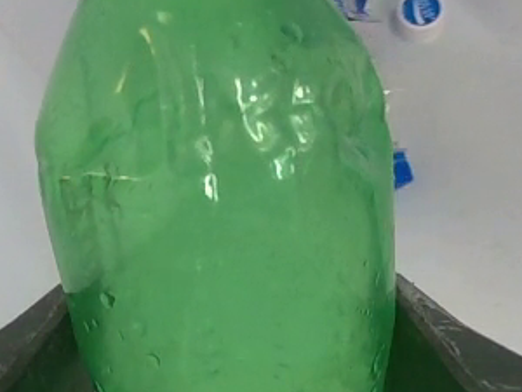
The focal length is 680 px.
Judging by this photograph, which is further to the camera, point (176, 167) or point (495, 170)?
point (495, 170)

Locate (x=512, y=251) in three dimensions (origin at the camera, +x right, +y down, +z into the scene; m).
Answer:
(0.143, 0.032, 0.388)

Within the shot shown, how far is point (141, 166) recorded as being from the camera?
9.9 centimetres

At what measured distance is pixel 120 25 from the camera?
0.323 feet

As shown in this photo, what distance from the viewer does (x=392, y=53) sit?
439 millimetres

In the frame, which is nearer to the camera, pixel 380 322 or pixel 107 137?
pixel 107 137

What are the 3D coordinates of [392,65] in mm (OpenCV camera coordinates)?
(84, -83, 437)

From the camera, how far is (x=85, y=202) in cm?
10.3

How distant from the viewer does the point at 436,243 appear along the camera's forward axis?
397 millimetres

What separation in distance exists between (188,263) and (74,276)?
0.074ft

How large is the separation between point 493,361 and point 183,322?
46mm

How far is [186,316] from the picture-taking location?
10.4cm

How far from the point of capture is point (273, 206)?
0.326ft

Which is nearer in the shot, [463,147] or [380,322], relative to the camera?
[380,322]

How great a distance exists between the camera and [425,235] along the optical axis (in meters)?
0.399

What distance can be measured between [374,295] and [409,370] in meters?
0.014

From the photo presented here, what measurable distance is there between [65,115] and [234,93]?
1.06 inches
